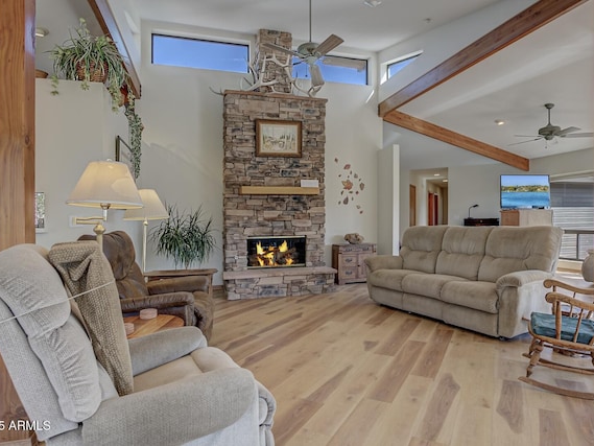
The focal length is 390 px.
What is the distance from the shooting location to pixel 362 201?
23.8 ft

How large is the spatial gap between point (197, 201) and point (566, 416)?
5417mm

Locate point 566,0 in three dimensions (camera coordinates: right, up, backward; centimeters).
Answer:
(267, 220, -375)

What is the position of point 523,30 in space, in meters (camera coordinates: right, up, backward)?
(2.58, 2.19, -4.33)

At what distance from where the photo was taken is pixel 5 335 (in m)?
1.10

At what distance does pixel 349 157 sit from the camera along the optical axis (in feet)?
23.5

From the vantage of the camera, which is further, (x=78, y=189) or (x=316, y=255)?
(x=316, y=255)

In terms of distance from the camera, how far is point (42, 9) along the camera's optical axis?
3853 millimetres

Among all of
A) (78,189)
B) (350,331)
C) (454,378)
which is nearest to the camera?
(78,189)

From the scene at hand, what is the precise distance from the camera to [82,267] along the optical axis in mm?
1326

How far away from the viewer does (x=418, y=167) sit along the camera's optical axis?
380 inches

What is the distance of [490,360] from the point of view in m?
3.12

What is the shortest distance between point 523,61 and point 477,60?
0.79 metres

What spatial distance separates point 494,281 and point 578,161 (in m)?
5.82

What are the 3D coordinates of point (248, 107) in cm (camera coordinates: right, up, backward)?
(-74, 180, -604)

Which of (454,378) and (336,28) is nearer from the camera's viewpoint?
(454,378)

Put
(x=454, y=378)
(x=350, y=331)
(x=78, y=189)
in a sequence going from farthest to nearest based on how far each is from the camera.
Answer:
1. (x=350, y=331)
2. (x=454, y=378)
3. (x=78, y=189)

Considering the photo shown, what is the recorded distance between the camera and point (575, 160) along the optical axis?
26.6 feet

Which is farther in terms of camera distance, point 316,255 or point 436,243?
point 316,255

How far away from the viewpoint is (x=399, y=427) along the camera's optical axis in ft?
7.01

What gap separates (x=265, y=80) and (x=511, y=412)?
556 centimetres

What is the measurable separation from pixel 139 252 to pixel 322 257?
282 centimetres

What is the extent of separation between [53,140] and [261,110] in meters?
3.22
